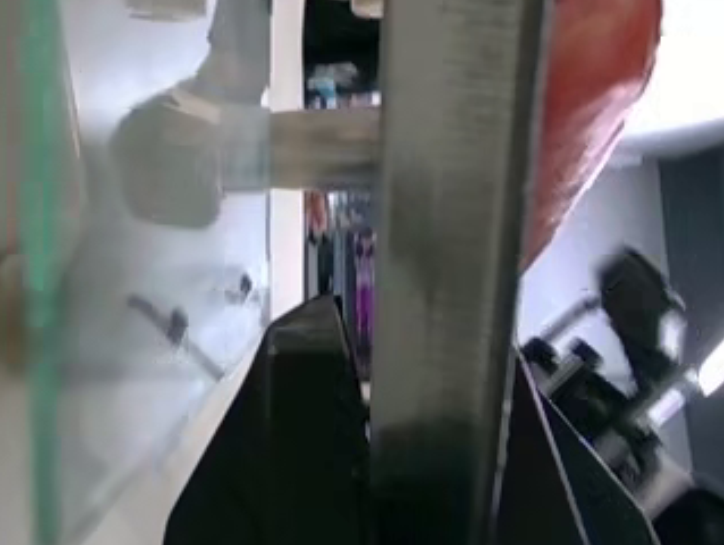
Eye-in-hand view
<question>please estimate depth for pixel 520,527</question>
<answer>about 6.4cm</answer>
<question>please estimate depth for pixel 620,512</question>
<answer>about 7.0cm</answer>
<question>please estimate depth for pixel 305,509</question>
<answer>about 6.3cm</answer>
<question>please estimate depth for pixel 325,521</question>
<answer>about 6.3cm</answer>
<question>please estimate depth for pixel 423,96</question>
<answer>about 5.5cm</answer>
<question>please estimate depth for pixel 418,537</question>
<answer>about 6.2cm</answer>
